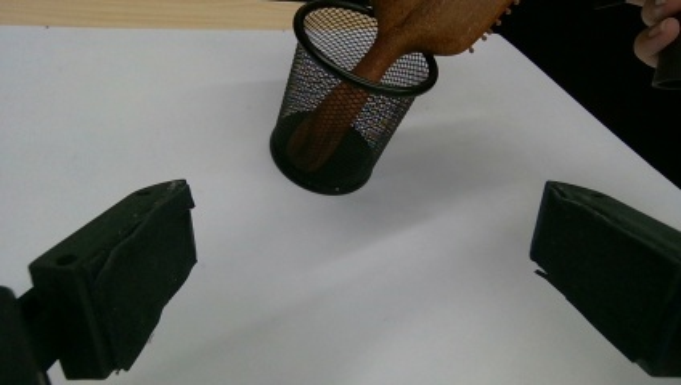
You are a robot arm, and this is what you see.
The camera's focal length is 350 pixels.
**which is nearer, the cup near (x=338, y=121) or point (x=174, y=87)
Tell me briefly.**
The cup near (x=338, y=121) is the nearer one.

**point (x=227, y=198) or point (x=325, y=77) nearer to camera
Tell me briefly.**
Point (x=325, y=77).

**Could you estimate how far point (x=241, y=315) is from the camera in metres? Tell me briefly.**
Close to 0.186 m.

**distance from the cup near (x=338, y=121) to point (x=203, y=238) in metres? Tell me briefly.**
Just about 0.105 m.

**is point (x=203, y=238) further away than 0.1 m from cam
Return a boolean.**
true

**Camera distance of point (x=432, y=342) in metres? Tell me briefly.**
The depth is 0.212 m.

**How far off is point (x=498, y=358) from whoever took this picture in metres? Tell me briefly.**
Approximately 0.220 m.

